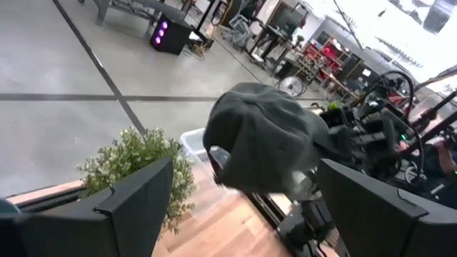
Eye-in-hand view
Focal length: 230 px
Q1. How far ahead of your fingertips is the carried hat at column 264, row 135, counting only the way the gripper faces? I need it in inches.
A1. 7.0 inches.

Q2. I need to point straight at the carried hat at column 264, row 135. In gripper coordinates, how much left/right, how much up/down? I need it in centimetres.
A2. Right by 3.3 centimetres, down by 5.2 centimetres.

